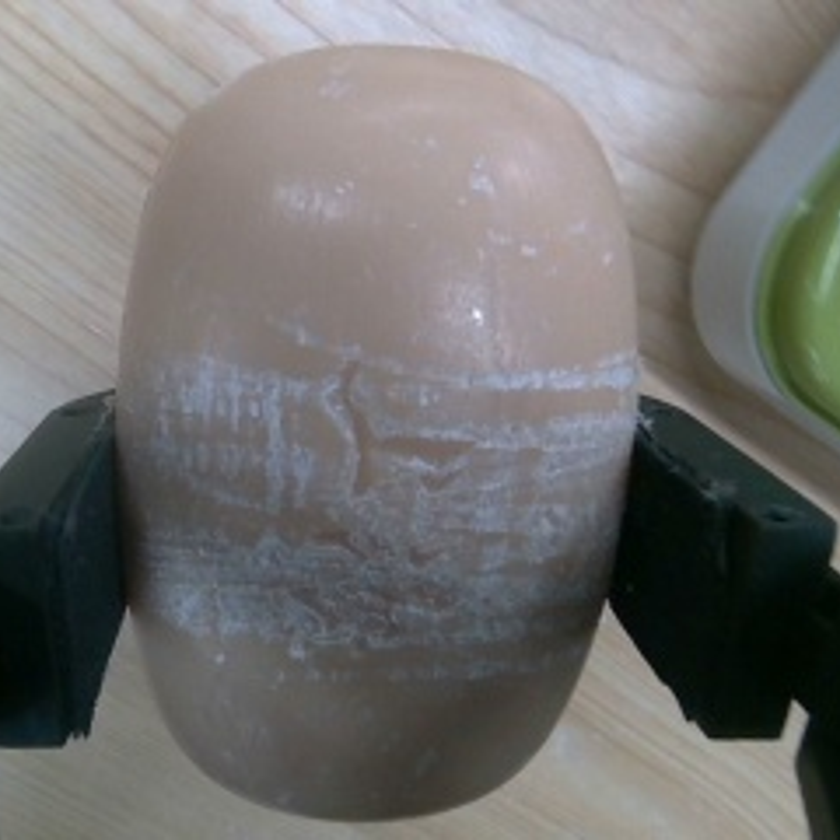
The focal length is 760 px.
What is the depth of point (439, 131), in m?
0.066
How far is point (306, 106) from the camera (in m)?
0.066
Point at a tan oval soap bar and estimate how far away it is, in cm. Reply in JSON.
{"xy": [376, 376], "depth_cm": 6.7}
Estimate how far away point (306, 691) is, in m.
0.077
